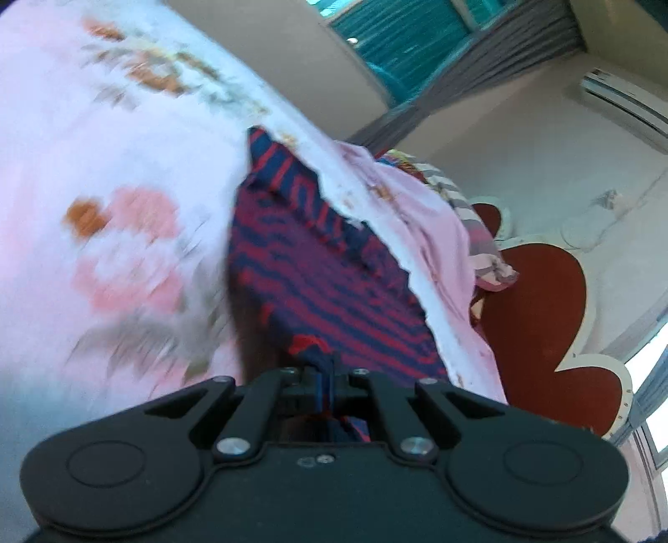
depth of the spot at pixel [333, 332]	281 mm.
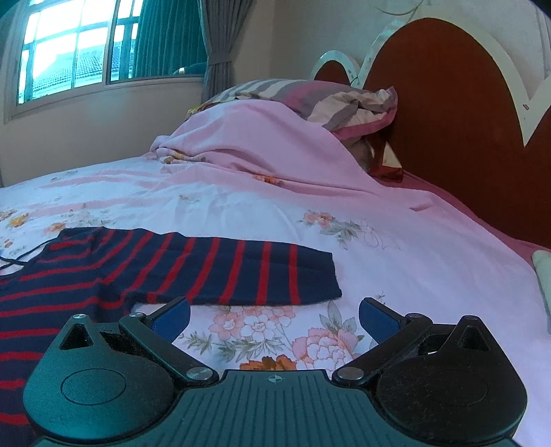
depth of the spot at pixel [351, 191]	554 mm.
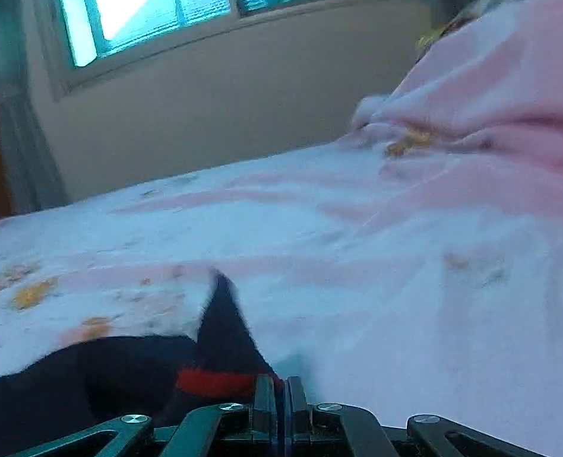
depth of the spot at pixel [534, 248]	260 mm.
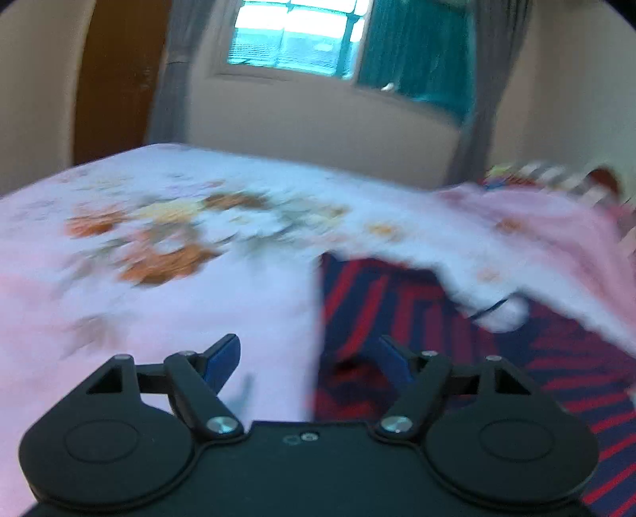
depth of the spot at pixel [430, 59]	1451 mm.
